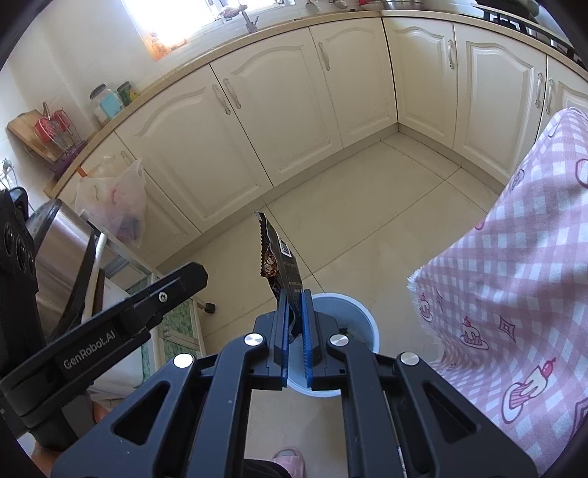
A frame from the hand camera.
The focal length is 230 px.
Need depth of the surface at (453,299) from the camera. Measure in mm.
Answer: about 225 millimetres
The surface at (345,186) is how far from the surface at (453,299)? Measure in mm.
Answer: about 898 millimetres
Work out how far the surface at (444,202) is from the surface at (354,174). Measure in mm.
Answer: about 471 millimetres
How far off is the surface at (194,278) from whoever took this picture? Measure in mm.
Answer: about 128 millimetres
What distance is the surface at (120,236) from the camera at? Measure in mm.
Answer: about 676 millimetres
How far does the camera sit from the surface at (354,174)? Measure in mm.
Answer: about 1087 millimetres
